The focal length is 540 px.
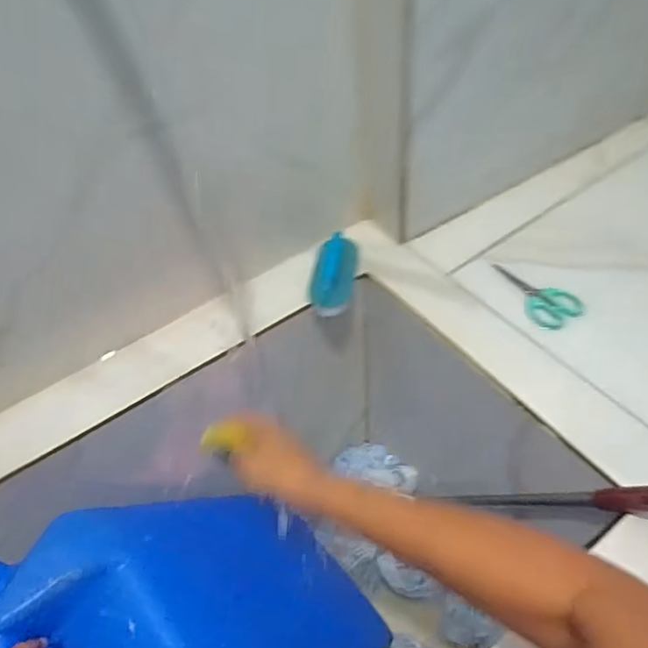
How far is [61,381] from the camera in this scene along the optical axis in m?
0.61

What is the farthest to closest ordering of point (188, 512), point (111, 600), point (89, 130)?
point (188, 512) > point (89, 130) > point (111, 600)

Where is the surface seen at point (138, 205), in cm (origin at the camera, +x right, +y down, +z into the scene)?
(-19.7, -12.6, 58.0)

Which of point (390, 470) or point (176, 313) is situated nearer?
point (176, 313)

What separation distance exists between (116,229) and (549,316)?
0.50 meters

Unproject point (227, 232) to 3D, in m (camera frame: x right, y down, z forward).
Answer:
(-0.116, -0.110, 0.653)

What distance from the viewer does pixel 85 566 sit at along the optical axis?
47.3 centimetres

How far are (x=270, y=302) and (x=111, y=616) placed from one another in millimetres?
391

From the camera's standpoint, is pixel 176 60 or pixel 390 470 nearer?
pixel 176 60

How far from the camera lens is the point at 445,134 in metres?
0.66

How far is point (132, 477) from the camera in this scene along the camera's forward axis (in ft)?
2.01

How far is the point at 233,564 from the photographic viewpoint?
1.717ft

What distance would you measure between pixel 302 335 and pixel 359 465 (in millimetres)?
315

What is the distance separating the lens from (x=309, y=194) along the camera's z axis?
2.239 feet

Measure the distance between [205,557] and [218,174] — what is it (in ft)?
1.35

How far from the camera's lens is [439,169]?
0.69 m

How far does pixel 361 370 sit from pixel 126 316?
37.0 centimetres

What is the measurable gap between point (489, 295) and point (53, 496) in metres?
0.56

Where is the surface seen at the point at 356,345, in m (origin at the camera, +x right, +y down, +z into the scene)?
(0.048, 0.032, 0.786)

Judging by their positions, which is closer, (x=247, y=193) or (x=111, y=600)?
(x=111, y=600)

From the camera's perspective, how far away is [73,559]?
0.48 meters

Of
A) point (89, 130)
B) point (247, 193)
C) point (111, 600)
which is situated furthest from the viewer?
point (247, 193)

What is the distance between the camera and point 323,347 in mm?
725
